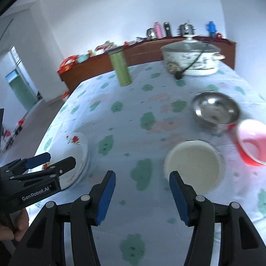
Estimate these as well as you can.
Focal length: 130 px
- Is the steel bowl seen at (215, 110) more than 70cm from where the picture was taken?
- no
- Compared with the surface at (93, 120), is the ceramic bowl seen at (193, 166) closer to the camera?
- yes
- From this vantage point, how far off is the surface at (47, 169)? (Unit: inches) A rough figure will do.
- roughly 5in
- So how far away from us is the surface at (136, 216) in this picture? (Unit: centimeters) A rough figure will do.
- roughly 19cm
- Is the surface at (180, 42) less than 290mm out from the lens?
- no
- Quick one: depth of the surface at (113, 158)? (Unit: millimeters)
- roughly 297mm
